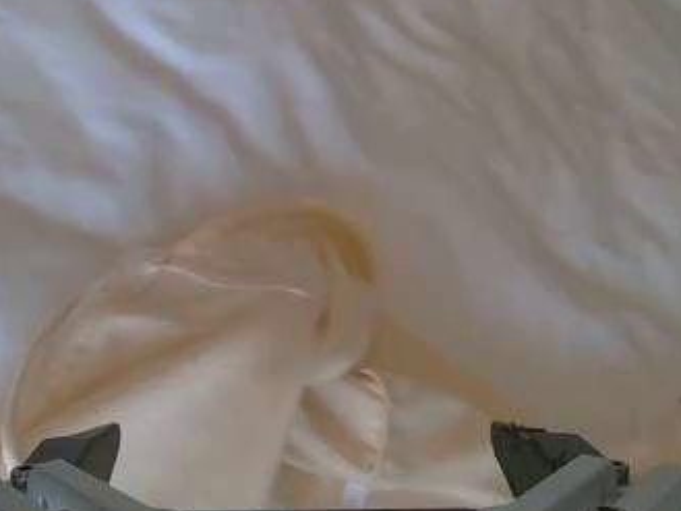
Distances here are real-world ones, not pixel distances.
what is distance between the point at x=398, y=139 and the point at x=381, y=371
Answer: 0.162m
Could you work out the distance between the point at x=555, y=375 and the point at x=400, y=332?
Answer: 0.108m
How far does the camera sit from the point at x=398, y=139?
Answer: 0.508m
What's the straight distance from the point at x=566, y=241 over to the point at x=61, y=301?
Answer: 0.339m
Is the point at x=381, y=371 more distant from the camera than 0.9m?
Answer: No
